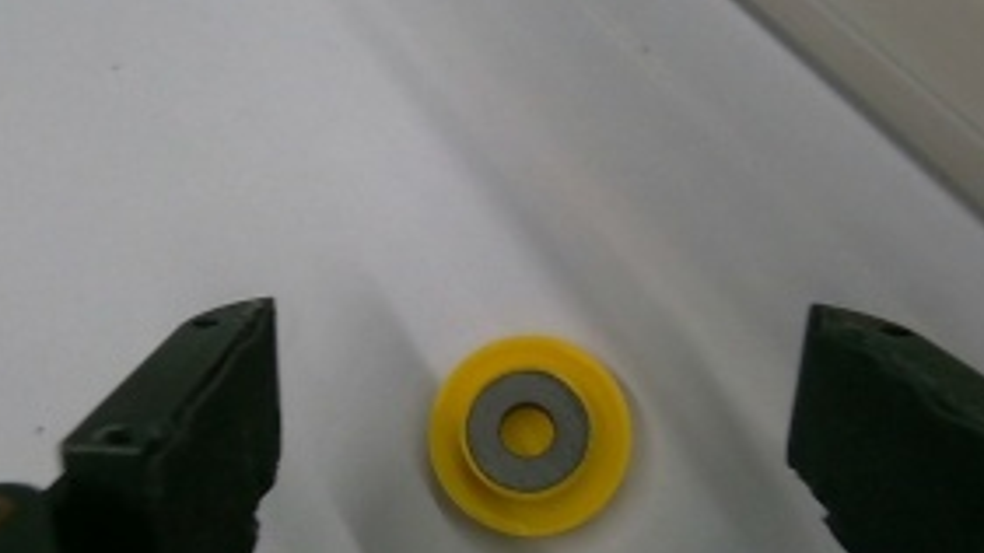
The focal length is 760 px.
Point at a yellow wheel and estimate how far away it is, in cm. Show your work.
Pixel: (530, 421)
Endpoints: (432, 435), (628, 435)
Size in pixels = 628 - 432 = 196 px
Real size: about 2.9 cm
Distance from the camera = focal length * real size / size in pixels = 760 * 2.9 / 196 = 11.2 cm
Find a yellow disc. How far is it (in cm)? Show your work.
Pixel: (520, 512)
Endpoints: (432, 435), (628, 435)
Size in pixels = 628 - 432 = 196 px
Real size: about 2.9 cm
Distance from the camera = focal length * real size / size in pixels = 760 * 2.9 / 196 = 11.2 cm
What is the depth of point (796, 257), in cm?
12.4
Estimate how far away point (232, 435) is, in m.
0.079
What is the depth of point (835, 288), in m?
0.121
